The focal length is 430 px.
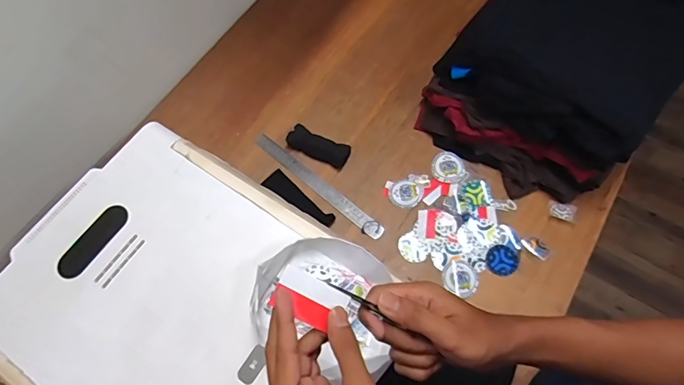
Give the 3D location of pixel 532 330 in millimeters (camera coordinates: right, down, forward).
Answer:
(167, 121, 380)

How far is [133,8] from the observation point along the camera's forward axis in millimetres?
1048

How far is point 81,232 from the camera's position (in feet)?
2.109

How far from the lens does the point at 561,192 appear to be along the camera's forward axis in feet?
2.581

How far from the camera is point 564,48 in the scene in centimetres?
94.1

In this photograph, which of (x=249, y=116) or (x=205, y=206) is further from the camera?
(x=249, y=116)

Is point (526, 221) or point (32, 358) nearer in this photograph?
point (32, 358)

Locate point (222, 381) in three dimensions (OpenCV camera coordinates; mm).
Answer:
(-152, 242, 554)

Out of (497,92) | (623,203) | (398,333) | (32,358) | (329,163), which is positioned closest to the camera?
(398,333)

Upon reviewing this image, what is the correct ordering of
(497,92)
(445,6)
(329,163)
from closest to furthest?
(497,92)
(329,163)
(445,6)

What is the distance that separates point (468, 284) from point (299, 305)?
1.564 feet

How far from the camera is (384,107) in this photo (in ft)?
2.930

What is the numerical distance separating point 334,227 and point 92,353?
1.368ft

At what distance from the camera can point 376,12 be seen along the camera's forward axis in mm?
1044

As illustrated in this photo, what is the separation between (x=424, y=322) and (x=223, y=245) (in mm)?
356

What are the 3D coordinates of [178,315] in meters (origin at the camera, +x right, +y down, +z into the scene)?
(-0.220, 0.166, 0.585)

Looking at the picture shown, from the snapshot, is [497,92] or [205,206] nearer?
[205,206]

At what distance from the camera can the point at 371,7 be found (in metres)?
1.051

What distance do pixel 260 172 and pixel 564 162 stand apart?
55.3 cm

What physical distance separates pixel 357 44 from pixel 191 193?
554 mm

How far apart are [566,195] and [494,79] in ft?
0.835

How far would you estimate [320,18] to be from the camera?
105.9 centimetres

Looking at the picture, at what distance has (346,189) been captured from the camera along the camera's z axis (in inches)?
32.90
